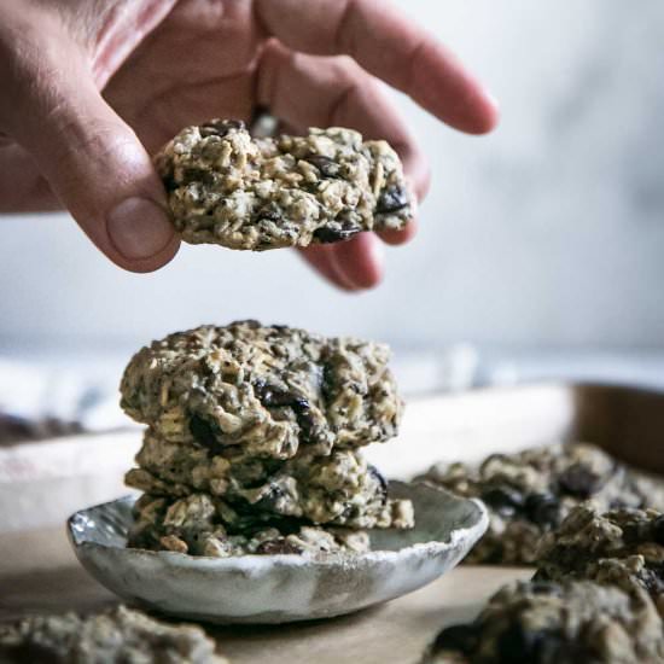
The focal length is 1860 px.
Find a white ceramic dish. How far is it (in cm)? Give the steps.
Location: (281, 572)
Endpoints: (93, 576), (473, 543)
Span in pixels = sqrt((473 - 93)^2 + (576 - 543)^2) = 381 px
Physical span ≈ 9.4 cm
Depth = focal length * physical span / span in pixels = 1860 * 9.4 / 381 = 45.9 cm
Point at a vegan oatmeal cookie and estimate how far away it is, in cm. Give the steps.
Location: (261, 442)
Endpoints: (145, 437), (391, 435)
Span in pixels = sqrt((391 - 145)^2 + (437 - 435)^2) = 246 px
Physical span ≈ 6.3 cm
Depth = focal length * physical span / span in pixels = 1860 * 6.3 / 246 = 47.6 cm
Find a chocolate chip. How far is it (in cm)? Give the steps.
Location: (287, 402)
Endpoints: (257, 380), (314, 427)
Span in pixels = sqrt((314 - 257)^2 + (427 - 380)^2) = 74 px
Physical span ≈ 1.9 cm
Depth = focal length * physical span / span in pixels = 1860 * 1.9 / 74 = 47.8 cm
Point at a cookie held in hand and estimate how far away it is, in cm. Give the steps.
Location: (280, 187)
Endpoints: (164, 182), (413, 194)
Span in pixels = sqrt((413 - 164)^2 + (194 - 182)^2) = 249 px
Physical span ≈ 6.3 cm
Depth = focal length * physical span / span in pixels = 1860 * 6.3 / 249 = 47.1 cm
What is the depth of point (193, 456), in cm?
47.4
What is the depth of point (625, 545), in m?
0.48
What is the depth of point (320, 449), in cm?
47.7
